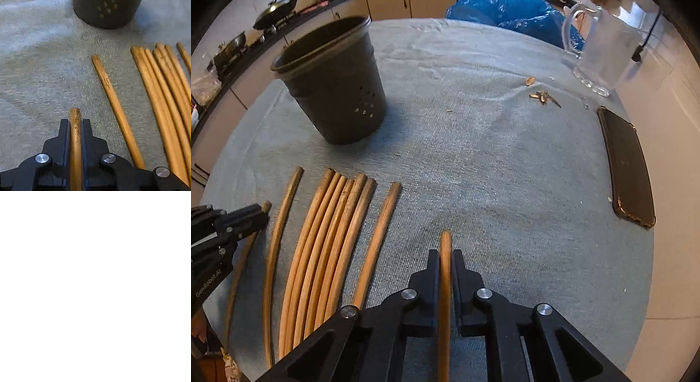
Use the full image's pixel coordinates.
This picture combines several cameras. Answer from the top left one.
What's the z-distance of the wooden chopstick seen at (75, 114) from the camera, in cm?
Estimated at 13.4 cm.
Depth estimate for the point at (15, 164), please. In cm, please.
I'd say 11.6 cm.
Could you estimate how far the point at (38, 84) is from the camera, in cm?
Somewhere near 14.1 cm.
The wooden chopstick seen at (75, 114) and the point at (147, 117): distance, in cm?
About 6.4 cm apart.
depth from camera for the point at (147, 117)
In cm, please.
Close to 14.8 cm.
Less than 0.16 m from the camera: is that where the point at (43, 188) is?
Yep
